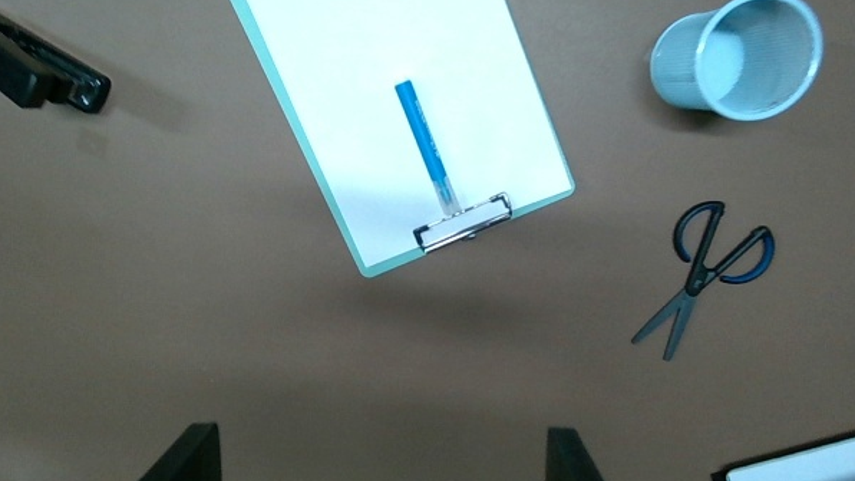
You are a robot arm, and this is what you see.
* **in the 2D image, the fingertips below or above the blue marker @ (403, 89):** below
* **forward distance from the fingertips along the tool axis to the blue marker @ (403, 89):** 354 mm
